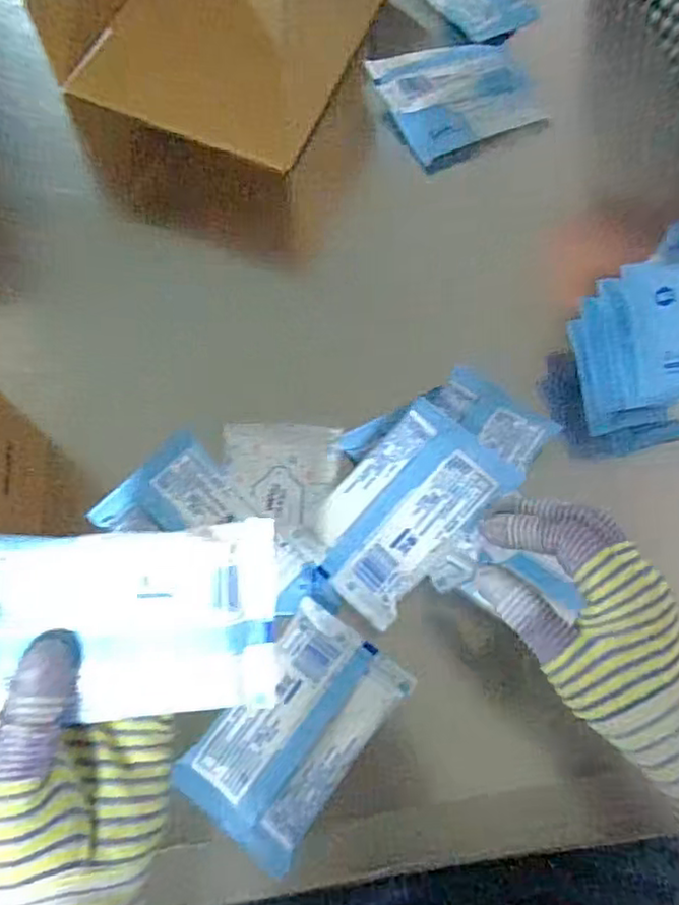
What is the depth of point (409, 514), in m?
0.397
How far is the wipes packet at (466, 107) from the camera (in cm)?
57.6
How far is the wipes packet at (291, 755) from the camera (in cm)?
38.6
